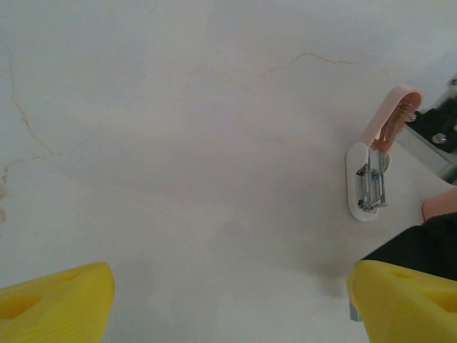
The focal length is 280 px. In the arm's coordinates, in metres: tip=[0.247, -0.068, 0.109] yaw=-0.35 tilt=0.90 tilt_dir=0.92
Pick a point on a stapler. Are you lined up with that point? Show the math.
Stapler: at (366, 187)
Going straight down, the gripper lands at: (180, 282)
Error right in the image ≈ 0.148 m
Error up in the image ≈ 0.073 m
Image right, in the arm's axes = (cos(yaw), sin(yaw)) = (cos(-0.35), sin(-0.35)) = (0.939, -0.343)
Image up, in the arm's axes = (-sin(yaw), cos(yaw)) = (0.343, 0.939)
Move = error right × image right + error up × image up = 0.148 × (0.939, -0.343) + 0.073 × (0.343, 0.939) = (0.164, 0.018) m
Target = tip + move = (0.247, -0.068) + (0.164, 0.018) = (0.411, -0.050) m
Distance to move = √(0.164² + 0.018²) = 0.165 m
Lined up (within 0.02 m)? 0.165 ≥ 0.02, so no
